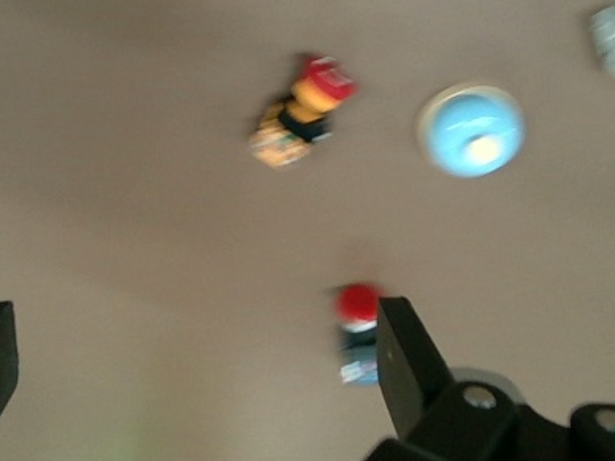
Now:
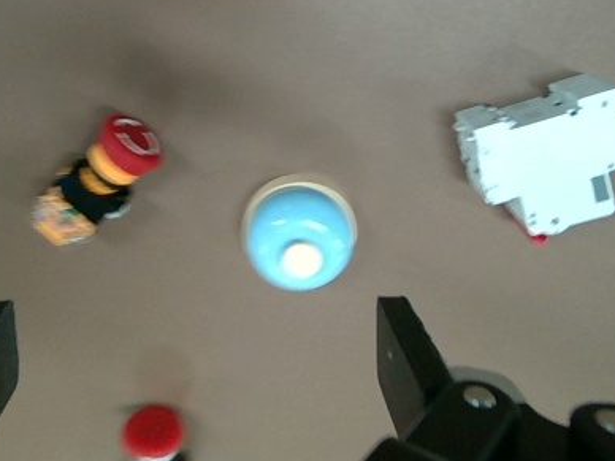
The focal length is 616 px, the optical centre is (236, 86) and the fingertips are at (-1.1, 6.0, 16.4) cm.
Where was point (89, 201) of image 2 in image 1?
[300, 128]
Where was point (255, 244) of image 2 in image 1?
[438, 144]
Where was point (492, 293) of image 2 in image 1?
out of view
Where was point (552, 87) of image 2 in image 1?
out of view
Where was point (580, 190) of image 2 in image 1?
out of view
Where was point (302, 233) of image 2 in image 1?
[477, 131]
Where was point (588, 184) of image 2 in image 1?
out of view
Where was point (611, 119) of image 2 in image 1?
out of view
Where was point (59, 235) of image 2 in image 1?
[276, 159]
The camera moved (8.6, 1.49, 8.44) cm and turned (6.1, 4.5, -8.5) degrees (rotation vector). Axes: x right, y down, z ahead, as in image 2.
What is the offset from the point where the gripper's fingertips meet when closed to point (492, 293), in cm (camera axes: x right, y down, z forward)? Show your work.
Match in image 1: out of view, so can't triangulate
Estimated depth ≈ 36.4 cm
Right of the camera ≈ 15.3 cm
Down from the camera ≈ 12.4 cm
From the fingertips = (right, down, depth) - fingertips = (15.3, 12.4, 36.4) - (-1.1, 6.0, 16.4) = (16.4, 6.4, 20.0) cm
Would the fingertips close on that exact spot? no
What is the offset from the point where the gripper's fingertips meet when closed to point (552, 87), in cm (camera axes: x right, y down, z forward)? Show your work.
Match in image 1: out of view, so can't triangulate
Estimated depth ≈ 33.0 cm
Right of the camera ≈ 17.1 cm
Down from the camera ≈ 0.1 cm
From the fingertips = (right, down, depth) - fingertips = (17.1, 0.1, 33.0) - (-1.1, 6.0, 16.4) = (18.2, -5.9, 16.6) cm
Would the fingertips close on that exact spot? no
